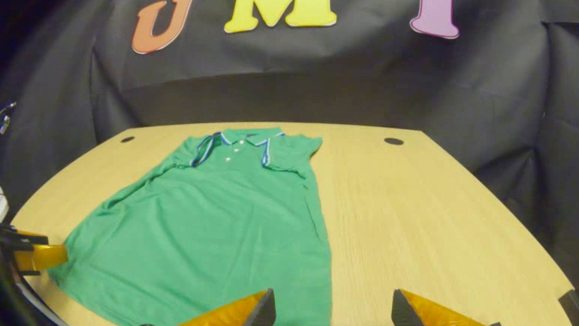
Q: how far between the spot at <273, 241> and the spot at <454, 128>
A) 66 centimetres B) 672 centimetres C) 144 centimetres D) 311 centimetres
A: A
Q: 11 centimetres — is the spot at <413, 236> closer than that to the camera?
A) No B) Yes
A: A
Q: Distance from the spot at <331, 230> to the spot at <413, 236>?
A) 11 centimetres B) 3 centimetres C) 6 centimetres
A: A
